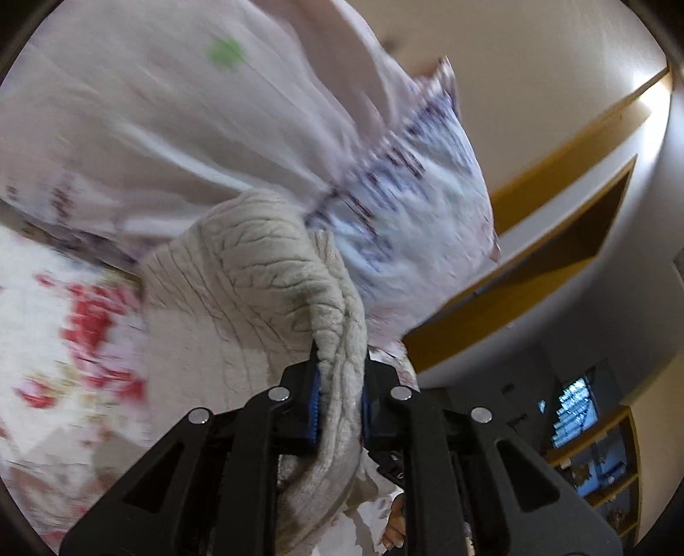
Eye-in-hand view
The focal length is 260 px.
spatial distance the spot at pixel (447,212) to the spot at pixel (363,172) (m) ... 0.150
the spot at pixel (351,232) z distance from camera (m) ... 0.333
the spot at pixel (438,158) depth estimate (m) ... 0.317
